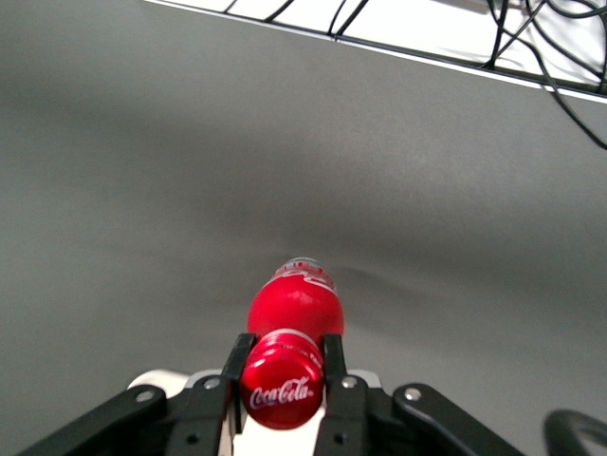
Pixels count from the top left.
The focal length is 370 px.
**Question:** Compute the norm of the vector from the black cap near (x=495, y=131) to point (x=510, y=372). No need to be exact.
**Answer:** not found

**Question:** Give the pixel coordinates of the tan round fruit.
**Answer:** no tan round fruit in this image

